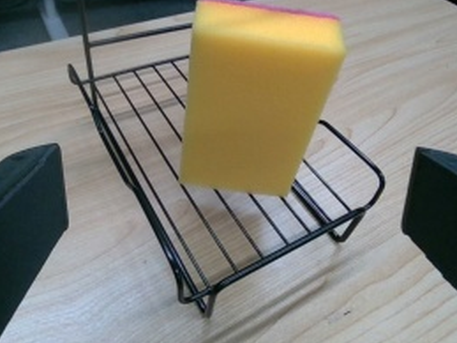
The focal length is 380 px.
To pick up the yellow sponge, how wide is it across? 66 mm
